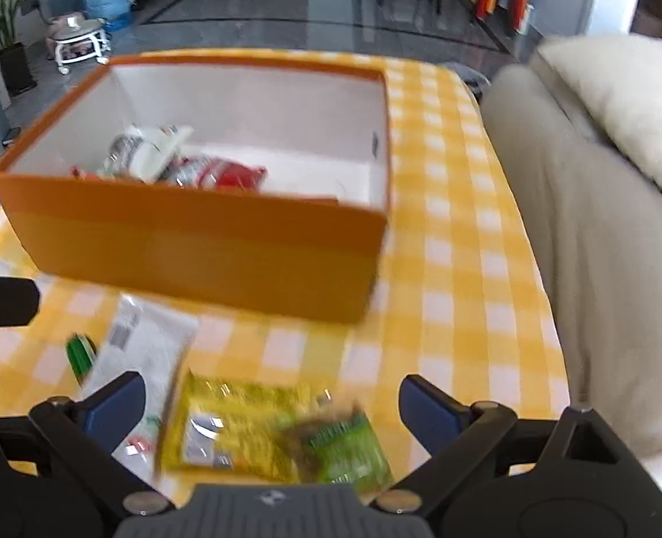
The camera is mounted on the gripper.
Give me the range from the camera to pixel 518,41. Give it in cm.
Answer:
roughly 229.8 cm
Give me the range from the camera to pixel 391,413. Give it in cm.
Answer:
roughly 27.9 cm
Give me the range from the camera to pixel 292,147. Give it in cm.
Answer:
roughly 45.3 cm
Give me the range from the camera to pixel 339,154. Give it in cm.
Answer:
roughly 45.4 cm
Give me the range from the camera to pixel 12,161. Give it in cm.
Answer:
roughly 26.8 cm
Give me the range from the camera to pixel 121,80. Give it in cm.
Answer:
roughly 39.6 cm
